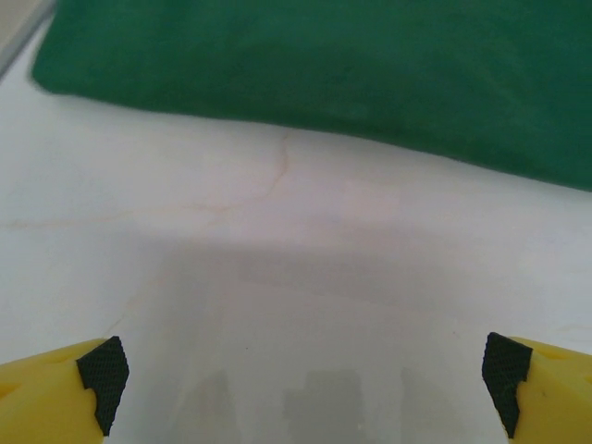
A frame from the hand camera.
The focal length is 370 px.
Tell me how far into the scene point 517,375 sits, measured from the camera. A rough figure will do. Roughly 8 centimeters.
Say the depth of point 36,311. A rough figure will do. Roughly 15 centimeters.
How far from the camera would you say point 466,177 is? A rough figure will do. It's roughly 17 centimeters from the lens.
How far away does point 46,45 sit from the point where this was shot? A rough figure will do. It's roughly 20 centimeters from the lens.
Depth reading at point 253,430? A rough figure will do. Around 13 centimeters.
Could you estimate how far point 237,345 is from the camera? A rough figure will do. It's 14 centimeters away.
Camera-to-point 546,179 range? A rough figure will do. It's roughly 16 centimeters from the lens.
